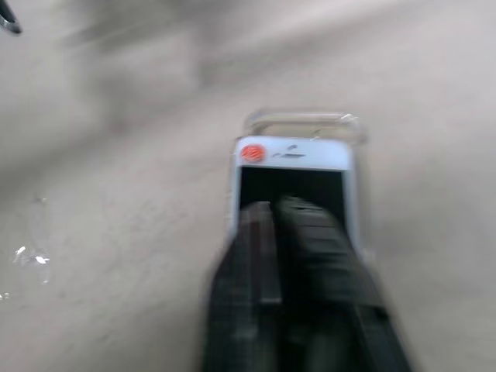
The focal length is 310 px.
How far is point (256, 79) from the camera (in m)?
0.17
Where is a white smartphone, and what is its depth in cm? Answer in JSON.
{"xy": [311, 170], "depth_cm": 13.1}
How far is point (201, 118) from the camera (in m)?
0.16
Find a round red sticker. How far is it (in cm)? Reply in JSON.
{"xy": [252, 153], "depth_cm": 13.6}
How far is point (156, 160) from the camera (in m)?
0.15
